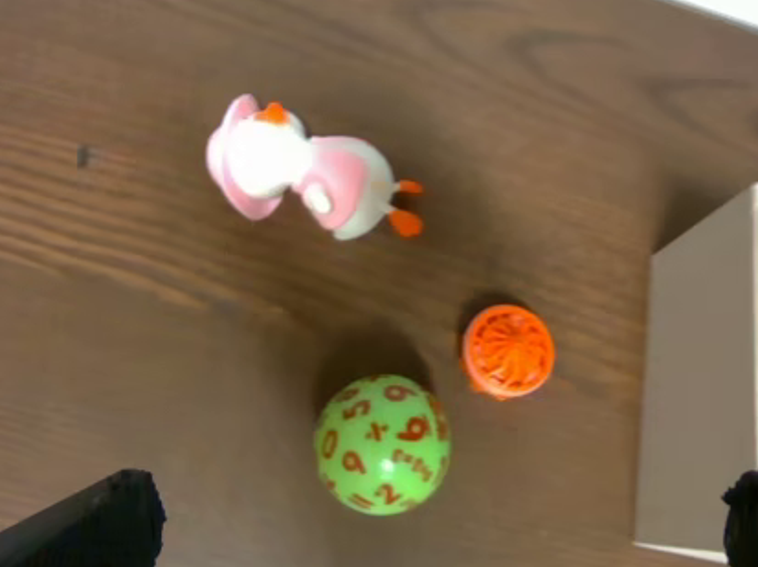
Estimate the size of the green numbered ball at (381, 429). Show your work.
Actual size ≈ 6.3 cm
Edges: (381, 375), (381, 514)
Size in the image = 514 − 375 = 139 px
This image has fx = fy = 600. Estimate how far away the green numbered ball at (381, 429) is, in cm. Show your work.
Depth = focal length × actual size ÷ size in the image = 600 × 6.3 ÷ 139 = 27.2 cm
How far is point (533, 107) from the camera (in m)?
0.427
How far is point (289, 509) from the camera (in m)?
0.305
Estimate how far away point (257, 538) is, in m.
0.297
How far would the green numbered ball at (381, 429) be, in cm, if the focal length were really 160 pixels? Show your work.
Depth = focal length × actual size ÷ size in the image = 160 × 6.3 ÷ 139 = 7.3 cm
